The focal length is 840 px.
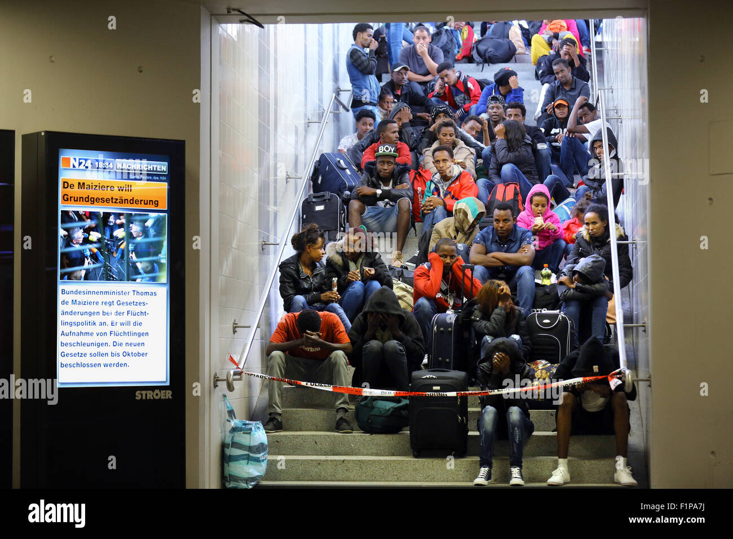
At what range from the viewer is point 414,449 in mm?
5785

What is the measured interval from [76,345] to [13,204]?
91 cm

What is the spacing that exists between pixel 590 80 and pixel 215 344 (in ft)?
20.8

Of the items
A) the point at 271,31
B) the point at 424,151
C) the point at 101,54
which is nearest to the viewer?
the point at 101,54

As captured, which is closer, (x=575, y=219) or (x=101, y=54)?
(x=101, y=54)

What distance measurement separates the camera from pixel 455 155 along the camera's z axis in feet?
28.8

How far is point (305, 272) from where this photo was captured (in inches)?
277

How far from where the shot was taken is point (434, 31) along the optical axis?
11500 mm

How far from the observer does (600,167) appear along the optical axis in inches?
325

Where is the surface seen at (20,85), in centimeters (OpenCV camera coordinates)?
(-211, -112, 508)

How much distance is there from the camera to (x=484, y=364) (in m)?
5.82

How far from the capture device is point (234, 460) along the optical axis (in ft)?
18.3

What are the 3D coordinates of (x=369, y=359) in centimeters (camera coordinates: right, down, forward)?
(2, 67, 616)

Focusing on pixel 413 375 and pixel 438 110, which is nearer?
pixel 413 375

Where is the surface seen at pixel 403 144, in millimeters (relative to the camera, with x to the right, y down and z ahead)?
(398, -1345, 9000)

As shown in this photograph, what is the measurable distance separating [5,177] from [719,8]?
4.49 m

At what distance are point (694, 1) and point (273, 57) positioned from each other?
11.9 feet

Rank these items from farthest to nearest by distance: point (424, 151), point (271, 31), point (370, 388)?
1. point (424, 151)
2. point (271, 31)
3. point (370, 388)

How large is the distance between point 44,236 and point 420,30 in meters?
7.30

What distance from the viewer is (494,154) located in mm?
8781

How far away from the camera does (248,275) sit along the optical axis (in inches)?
260

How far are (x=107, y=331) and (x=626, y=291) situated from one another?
13.9 feet

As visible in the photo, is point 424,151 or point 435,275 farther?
point 424,151
